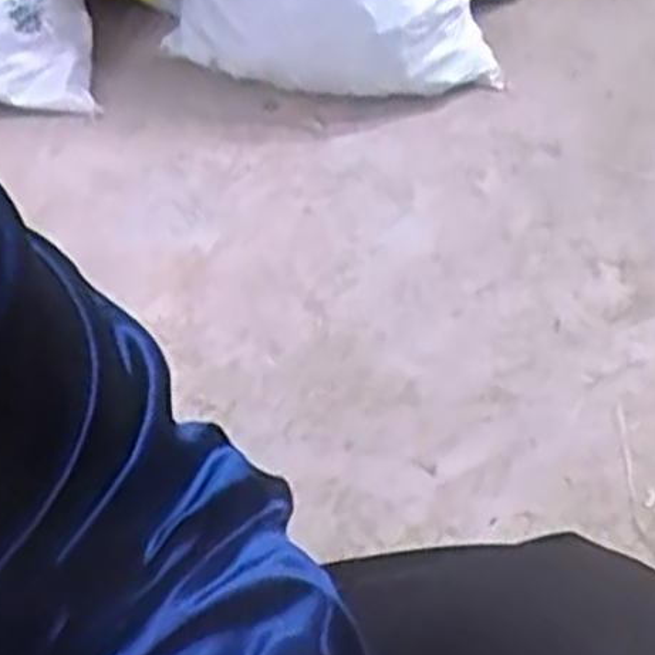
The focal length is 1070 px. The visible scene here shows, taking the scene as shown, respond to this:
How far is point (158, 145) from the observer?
1316mm

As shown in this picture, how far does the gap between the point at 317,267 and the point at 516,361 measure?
239mm

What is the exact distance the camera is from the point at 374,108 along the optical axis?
1306 millimetres

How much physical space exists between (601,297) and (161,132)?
1.852 ft

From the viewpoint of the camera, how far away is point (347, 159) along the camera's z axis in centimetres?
130.0

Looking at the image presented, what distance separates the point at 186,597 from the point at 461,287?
0.87 m

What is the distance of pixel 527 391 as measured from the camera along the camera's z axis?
1.07 m

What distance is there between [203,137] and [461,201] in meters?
0.32

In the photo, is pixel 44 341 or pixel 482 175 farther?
pixel 482 175

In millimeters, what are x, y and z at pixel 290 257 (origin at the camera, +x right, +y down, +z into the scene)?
(-39, -76, 1182)

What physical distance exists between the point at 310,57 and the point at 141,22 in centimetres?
27.6

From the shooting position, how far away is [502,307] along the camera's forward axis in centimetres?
110.7

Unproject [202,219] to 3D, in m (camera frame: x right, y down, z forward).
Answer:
(-0.142, -0.123, 1.254)

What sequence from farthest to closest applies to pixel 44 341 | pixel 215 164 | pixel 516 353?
pixel 215 164 → pixel 516 353 → pixel 44 341

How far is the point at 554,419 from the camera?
1068 millimetres

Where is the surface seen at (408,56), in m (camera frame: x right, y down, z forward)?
(0.095, -0.314, 1.253)

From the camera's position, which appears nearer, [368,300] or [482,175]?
[368,300]

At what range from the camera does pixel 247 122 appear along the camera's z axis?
1.34 m

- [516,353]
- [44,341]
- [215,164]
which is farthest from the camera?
[215,164]

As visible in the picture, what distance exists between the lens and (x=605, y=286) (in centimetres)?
117.6

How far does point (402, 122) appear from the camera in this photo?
51.59 inches

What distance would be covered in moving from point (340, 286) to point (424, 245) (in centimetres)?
12.0

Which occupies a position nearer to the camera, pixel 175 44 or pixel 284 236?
pixel 284 236
